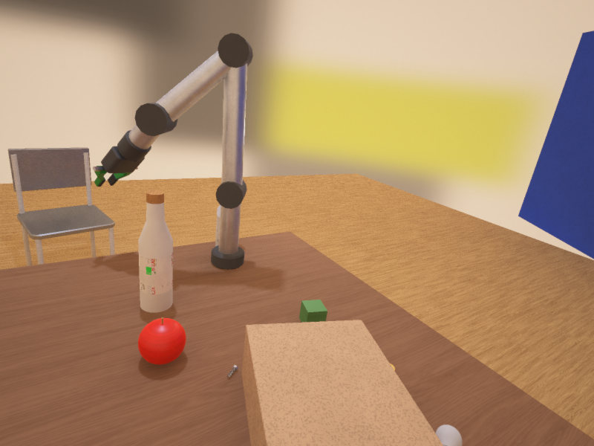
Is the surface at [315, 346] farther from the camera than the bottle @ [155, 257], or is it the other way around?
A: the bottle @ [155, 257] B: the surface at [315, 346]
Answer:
A: the bottle @ [155, 257]
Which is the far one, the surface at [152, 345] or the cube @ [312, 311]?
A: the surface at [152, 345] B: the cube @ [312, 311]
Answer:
B: the cube @ [312, 311]
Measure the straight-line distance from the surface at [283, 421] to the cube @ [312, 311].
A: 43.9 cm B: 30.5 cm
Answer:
B: 30.5 cm
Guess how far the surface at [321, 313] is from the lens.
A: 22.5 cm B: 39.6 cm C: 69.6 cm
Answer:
C: 69.6 cm
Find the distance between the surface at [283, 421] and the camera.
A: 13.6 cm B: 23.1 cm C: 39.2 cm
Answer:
C: 39.2 cm
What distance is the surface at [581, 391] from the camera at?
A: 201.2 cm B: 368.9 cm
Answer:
A: 201.2 cm
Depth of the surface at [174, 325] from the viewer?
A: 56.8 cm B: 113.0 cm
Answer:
A: 56.8 cm
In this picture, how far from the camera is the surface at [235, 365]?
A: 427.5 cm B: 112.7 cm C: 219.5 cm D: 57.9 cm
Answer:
D: 57.9 cm
